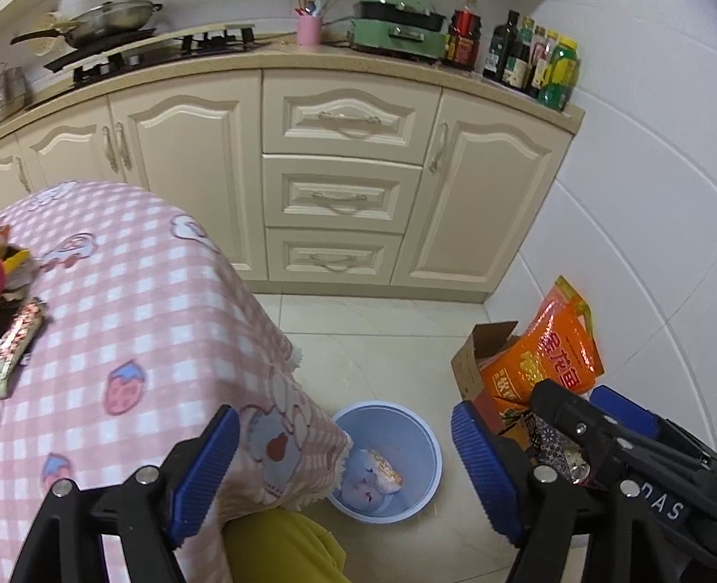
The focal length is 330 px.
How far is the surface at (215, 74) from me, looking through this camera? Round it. 56 centimetres
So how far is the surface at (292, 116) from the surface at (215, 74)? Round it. 21 centimetres
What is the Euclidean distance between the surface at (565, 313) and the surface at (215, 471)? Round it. 86 centimetres
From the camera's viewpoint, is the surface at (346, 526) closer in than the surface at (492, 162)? Yes
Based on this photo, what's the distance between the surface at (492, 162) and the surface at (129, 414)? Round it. 91 centimetres
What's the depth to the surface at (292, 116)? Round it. 67 centimetres
